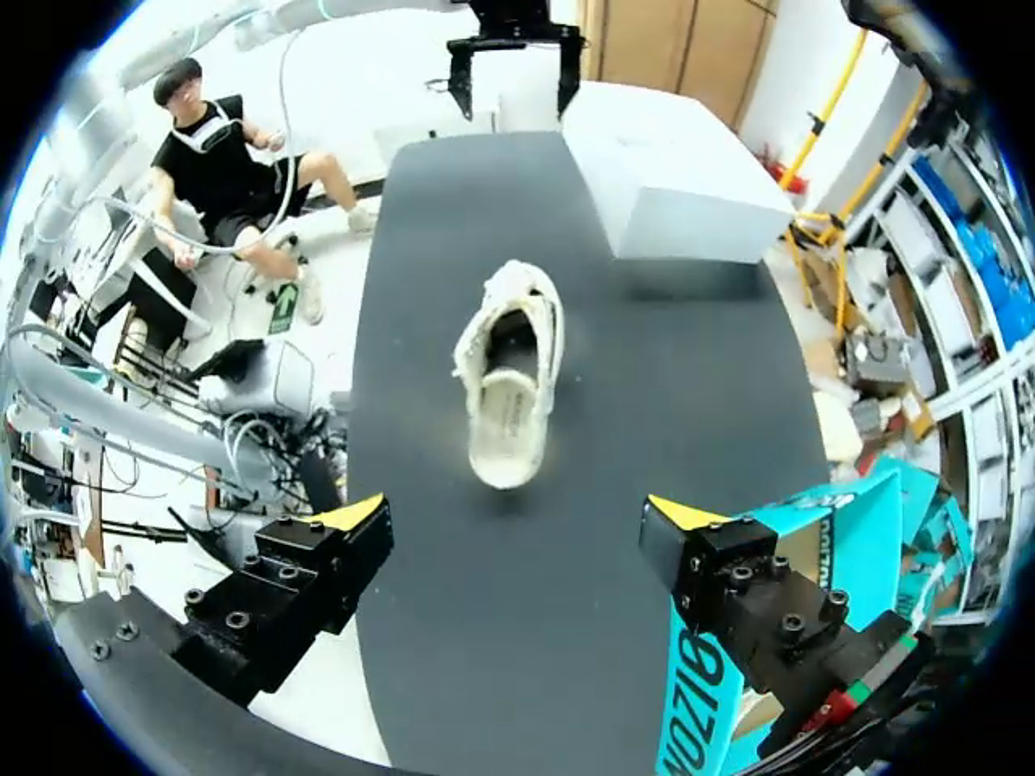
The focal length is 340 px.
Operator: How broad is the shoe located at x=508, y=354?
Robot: 95mm
